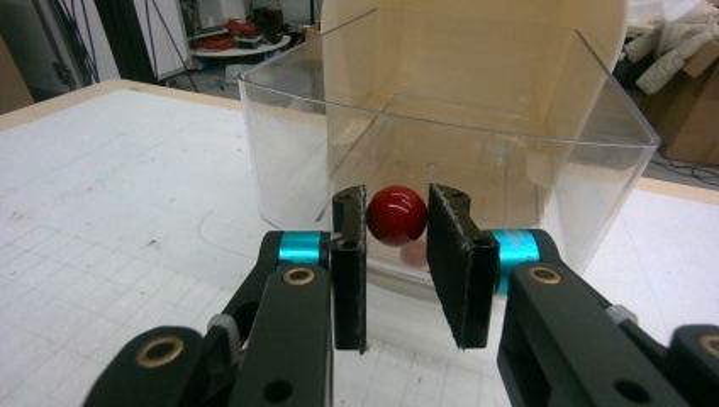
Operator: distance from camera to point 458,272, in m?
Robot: Approx. 0.084 metres.
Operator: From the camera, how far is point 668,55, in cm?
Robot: Approx. 175.1 centimetres.
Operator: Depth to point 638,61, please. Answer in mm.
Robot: Approx. 1932 millimetres.
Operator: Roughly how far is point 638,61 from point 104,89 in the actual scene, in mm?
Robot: Approx. 2386 millimetres.
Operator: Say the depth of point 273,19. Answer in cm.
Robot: Approx. 256.7 centimetres.
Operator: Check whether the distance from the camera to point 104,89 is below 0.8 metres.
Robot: Yes.
